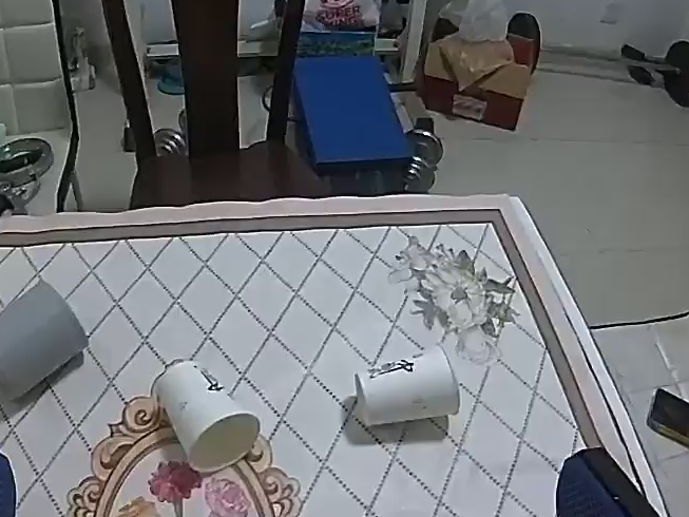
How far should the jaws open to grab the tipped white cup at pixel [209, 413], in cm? Somewhere near 6.1 centimeters.
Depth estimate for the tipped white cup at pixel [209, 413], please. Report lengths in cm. Roughly 55.9 centimeters.
